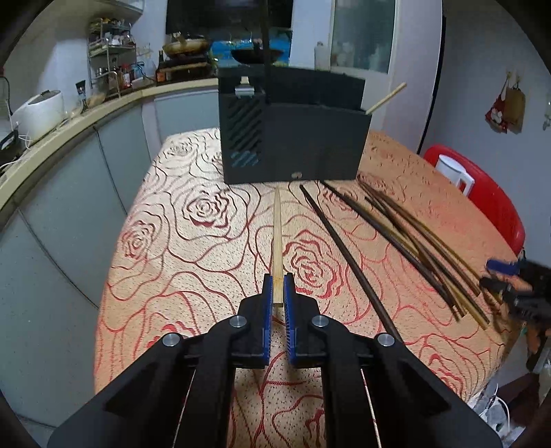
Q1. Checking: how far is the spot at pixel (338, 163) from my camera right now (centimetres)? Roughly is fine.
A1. Approximately 30 centimetres

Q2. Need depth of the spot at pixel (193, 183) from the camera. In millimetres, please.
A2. Approximately 294 millimetres

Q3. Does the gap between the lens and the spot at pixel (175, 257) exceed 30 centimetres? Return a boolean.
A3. False

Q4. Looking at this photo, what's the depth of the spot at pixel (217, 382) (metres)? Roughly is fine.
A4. Approximately 0.04 metres

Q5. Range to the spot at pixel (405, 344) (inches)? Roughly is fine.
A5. Approximately 5 inches

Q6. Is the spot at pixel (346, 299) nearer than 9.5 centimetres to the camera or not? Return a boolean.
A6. False

